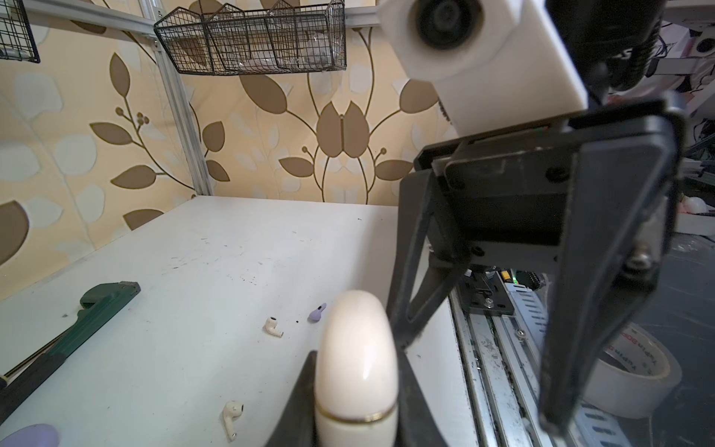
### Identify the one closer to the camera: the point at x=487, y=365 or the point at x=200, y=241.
The point at x=487, y=365.

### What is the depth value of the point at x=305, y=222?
60.9 centimeters.

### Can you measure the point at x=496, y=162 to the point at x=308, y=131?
66.8 centimeters.

